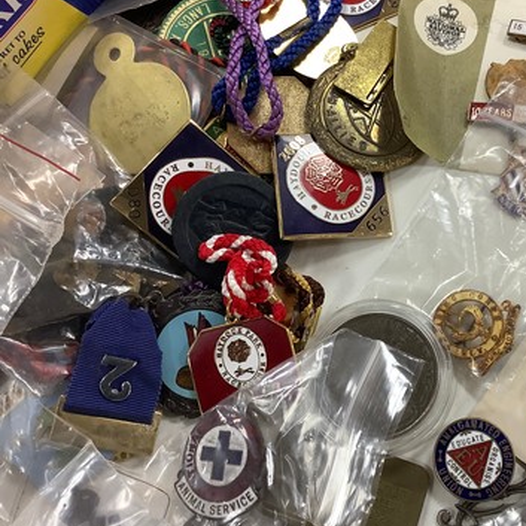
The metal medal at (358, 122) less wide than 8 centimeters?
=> yes
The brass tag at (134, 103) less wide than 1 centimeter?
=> no
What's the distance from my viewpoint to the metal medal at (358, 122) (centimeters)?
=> ~40.1 centimeters
